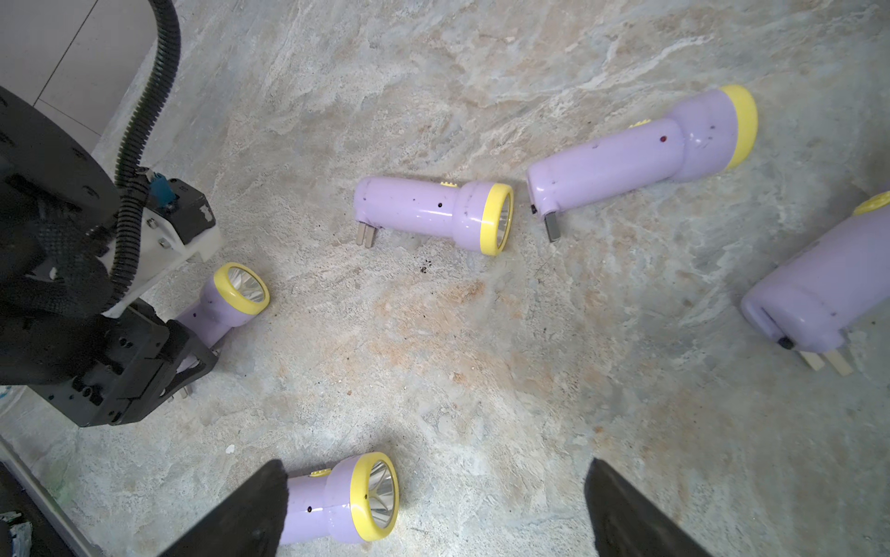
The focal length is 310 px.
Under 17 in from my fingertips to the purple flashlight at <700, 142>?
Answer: yes
